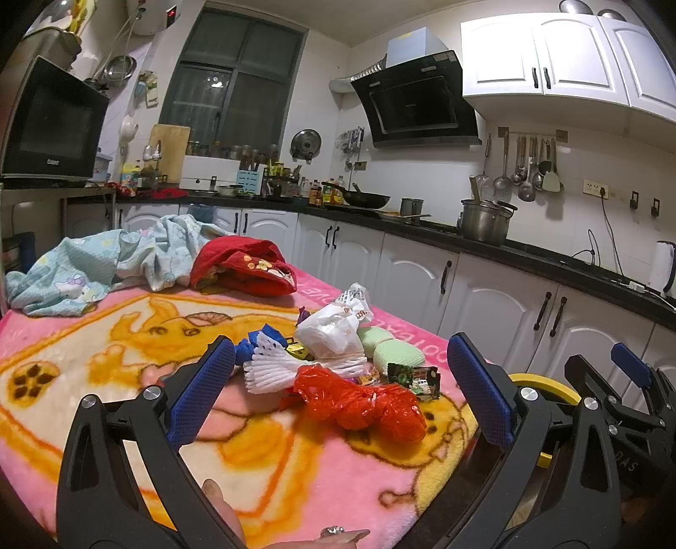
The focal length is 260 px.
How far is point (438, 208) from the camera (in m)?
1.51
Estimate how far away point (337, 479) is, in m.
0.17
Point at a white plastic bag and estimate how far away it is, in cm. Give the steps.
Pixel: (327, 332)
Edge pixels: (325, 306), (361, 355)
Size in the image = sqrt((361 - 325)^2 + (355 - 306)^2) = 61 px
Actual size: about 7.0 cm
Distance from the camera = focal length * actual size / size in the image = 260 * 7.0 / 61 = 29.8 cm
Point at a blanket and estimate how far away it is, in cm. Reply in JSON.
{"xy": [292, 475], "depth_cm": 16.2}
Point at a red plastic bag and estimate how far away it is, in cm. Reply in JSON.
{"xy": [355, 406], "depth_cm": 21.7}
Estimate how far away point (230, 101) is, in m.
1.81
